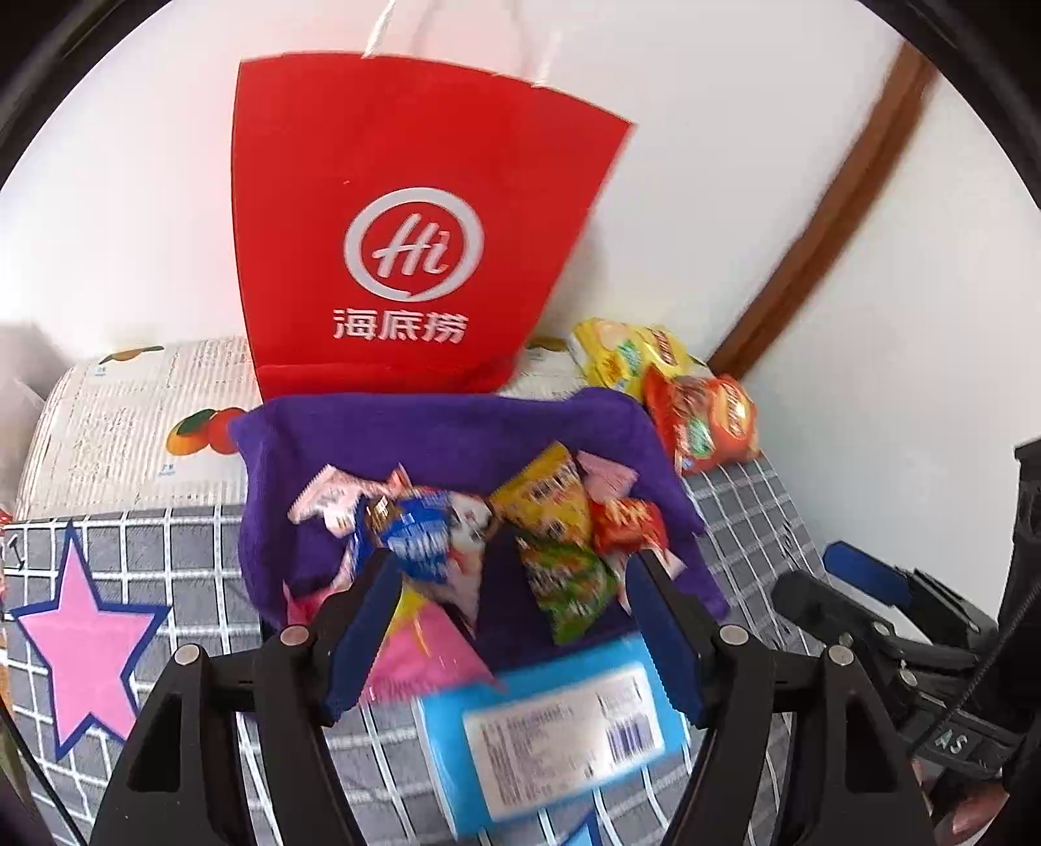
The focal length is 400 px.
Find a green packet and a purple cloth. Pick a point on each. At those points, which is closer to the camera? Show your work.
Green packet: at (570, 586), depth ≈ 24.7 cm
Purple cloth: at (423, 436), depth ≈ 30.8 cm
Compare the depths: 24.7 < 30.8
Closer to the camera: green packet
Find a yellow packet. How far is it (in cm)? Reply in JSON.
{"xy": [547, 502], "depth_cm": 28.1}
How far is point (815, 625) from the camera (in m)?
0.10
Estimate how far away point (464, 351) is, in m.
0.31
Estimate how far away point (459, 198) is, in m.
0.19
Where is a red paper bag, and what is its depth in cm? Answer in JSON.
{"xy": [404, 228], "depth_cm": 20.0}
